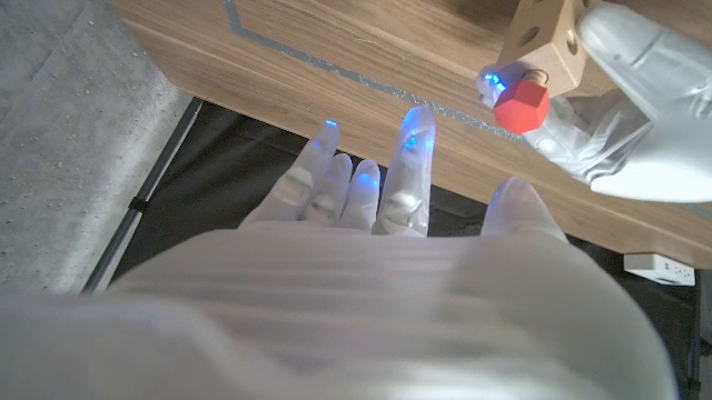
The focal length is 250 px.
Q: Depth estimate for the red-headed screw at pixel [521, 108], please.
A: 12.1cm
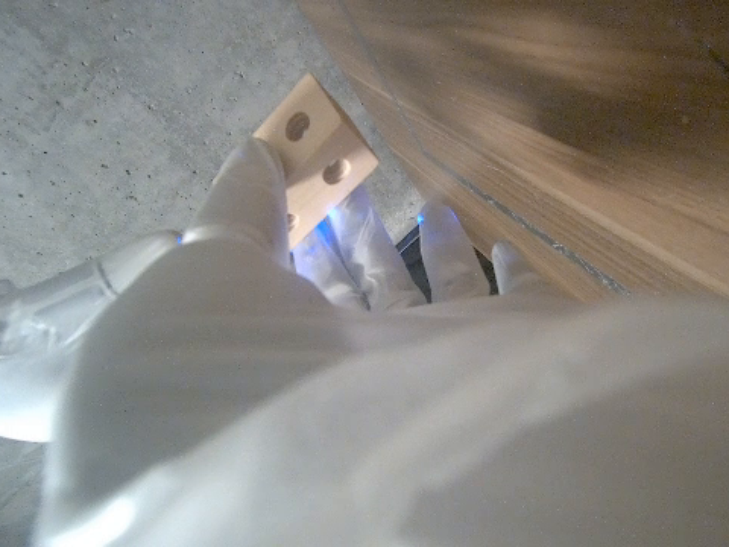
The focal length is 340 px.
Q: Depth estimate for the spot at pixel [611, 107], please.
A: 15.1cm
